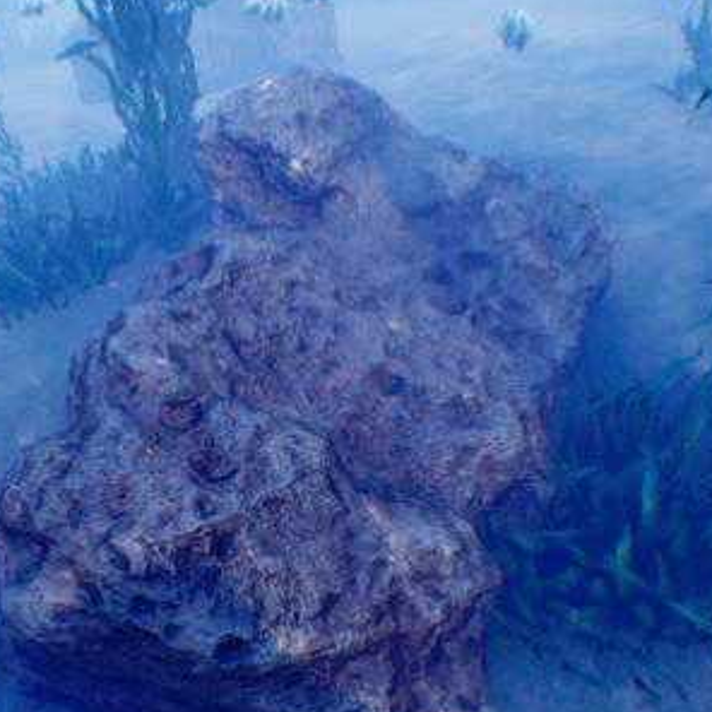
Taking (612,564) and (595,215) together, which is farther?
(595,215)

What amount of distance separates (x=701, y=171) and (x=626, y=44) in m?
8.55

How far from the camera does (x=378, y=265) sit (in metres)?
7.22

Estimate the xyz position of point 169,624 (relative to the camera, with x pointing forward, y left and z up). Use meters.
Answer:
(4.13, 1.07, -1.54)

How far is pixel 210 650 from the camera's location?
4158 millimetres

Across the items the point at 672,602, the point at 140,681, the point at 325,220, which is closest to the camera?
the point at 140,681

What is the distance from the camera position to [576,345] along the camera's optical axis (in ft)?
23.3

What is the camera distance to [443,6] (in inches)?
1108

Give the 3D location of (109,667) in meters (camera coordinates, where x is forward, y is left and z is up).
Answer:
(4.55, 1.58, -1.99)

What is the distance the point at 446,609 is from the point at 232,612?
1423mm

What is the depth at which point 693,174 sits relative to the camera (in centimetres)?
984

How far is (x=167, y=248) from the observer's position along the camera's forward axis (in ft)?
29.6

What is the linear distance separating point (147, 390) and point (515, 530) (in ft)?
9.34

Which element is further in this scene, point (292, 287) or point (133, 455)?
point (292, 287)

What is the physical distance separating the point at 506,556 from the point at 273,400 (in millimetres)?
2119

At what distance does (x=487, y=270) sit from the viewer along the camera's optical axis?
7167 mm

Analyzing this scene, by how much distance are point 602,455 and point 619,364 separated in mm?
1329

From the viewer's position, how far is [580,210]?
750 cm

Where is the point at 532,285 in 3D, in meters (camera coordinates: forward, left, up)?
(7.12, -1.51, 0.56)

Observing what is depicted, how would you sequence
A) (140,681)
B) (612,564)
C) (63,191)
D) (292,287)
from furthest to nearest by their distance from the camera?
(63,191) → (292,287) → (612,564) → (140,681)

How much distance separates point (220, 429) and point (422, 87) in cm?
1291

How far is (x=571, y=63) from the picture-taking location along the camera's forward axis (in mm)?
16363

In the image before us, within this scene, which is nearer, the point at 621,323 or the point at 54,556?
the point at 54,556
